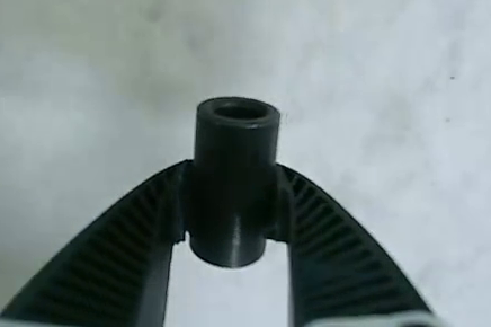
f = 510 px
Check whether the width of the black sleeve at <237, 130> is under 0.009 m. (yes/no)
no
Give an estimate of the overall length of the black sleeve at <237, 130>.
Estimated 4.1 cm.
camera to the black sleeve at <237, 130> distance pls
That's 11.1 cm.
